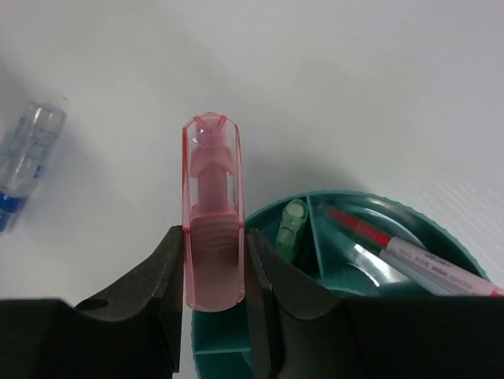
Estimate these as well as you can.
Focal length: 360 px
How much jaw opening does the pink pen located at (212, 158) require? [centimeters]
Best guess: 2.3 centimeters.
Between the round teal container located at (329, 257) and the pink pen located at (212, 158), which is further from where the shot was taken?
It's the round teal container.
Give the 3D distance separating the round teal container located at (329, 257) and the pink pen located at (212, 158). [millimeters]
113 millimeters or so.
